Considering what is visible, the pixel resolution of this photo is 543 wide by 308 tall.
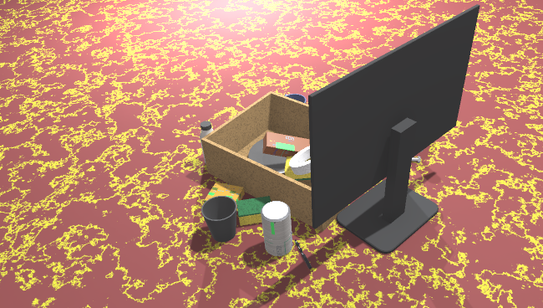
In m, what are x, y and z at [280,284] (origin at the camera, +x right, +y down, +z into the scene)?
(0.019, 0.289, 1.052)

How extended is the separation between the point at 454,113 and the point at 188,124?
0.83 metres

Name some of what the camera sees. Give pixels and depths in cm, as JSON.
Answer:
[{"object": "cup", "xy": [220, 211], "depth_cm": 118.7}, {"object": "can", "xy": [276, 228], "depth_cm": 105.4}, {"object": "sponge", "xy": [251, 209], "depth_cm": 119.4}, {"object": "monitor", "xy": [383, 133], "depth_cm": 99.8}]

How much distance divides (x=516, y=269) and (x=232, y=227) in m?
0.64

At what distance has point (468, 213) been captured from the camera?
1179 mm

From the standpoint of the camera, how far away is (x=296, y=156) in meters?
1.25

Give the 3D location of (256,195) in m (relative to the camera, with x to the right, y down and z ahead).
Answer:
(-0.039, 0.110, 1.274)

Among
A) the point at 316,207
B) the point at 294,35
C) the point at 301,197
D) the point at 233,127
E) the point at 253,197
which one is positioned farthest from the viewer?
the point at 294,35

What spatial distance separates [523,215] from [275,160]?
661 mm

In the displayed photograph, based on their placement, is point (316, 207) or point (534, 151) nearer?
point (316, 207)

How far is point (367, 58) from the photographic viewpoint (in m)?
1.86

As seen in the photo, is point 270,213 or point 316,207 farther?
point 270,213

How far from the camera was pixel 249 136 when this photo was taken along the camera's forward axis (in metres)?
1.46

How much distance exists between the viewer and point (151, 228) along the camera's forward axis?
122.2cm

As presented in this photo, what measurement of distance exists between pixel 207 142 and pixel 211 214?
0.22m

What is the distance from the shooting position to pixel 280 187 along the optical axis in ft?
3.88

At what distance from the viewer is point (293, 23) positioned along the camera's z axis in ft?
7.14

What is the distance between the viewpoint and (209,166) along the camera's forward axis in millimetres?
1359
